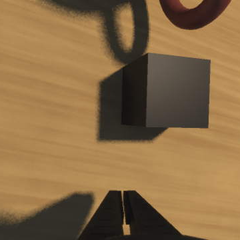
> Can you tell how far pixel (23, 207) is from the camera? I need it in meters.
0.128 m
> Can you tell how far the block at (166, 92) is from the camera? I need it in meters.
0.116 m
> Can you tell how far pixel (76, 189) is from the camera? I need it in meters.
0.138 m
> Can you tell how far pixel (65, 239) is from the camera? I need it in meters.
0.136 m
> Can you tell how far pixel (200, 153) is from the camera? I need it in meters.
0.166 m
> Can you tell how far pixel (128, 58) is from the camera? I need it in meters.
0.147 m
